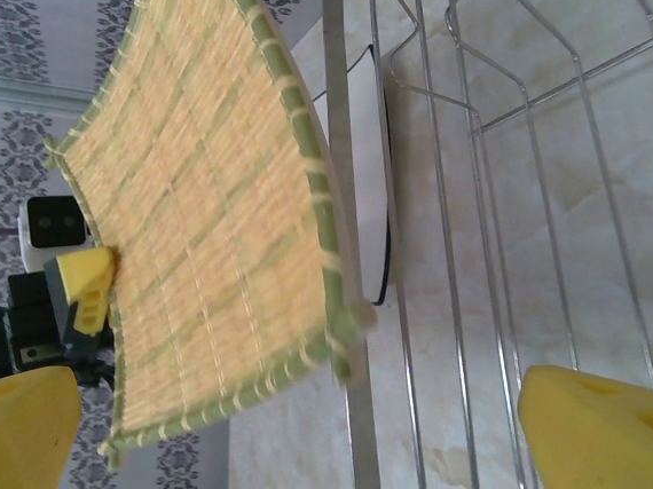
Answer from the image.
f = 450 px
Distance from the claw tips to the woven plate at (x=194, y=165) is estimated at 147 millimetres.
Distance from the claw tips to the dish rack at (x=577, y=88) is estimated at 231 millimetres.
